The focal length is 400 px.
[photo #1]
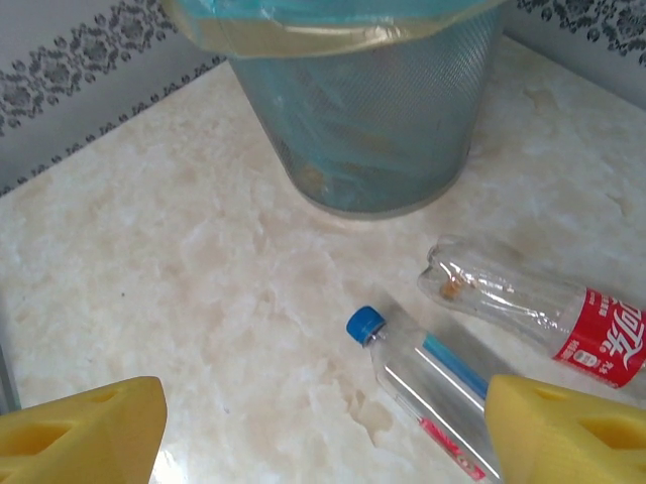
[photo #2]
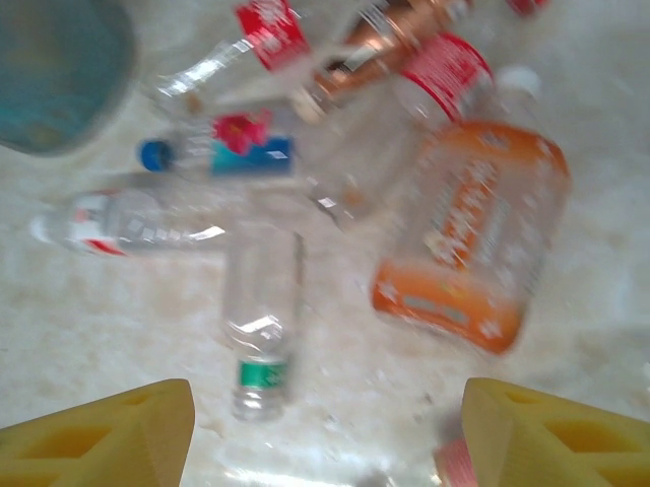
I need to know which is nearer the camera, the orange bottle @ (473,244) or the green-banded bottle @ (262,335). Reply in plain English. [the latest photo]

The orange bottle is nearer the lens.

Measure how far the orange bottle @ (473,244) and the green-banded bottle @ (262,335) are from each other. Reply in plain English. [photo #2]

About 16.5 cm.

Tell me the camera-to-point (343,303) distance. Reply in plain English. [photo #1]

I'd say 38.2 cm.

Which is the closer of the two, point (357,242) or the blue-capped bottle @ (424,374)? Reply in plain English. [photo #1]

It looks like the blue-capped bottle @ (424,374) is nearer.

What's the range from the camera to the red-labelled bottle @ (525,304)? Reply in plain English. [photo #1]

I'd estimate 30.3 cm.

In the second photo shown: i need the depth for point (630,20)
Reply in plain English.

Its depth is about 31.5 cm.

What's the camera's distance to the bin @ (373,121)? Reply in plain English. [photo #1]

Maybe 28.7 cm.

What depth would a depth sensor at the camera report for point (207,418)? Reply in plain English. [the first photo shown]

About 35.4 cm.

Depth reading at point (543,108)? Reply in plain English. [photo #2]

Point (543,108) sits about 32.3 cm away.

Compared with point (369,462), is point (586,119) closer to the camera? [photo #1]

no

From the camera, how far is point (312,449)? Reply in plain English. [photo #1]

Around 32.8 cm.

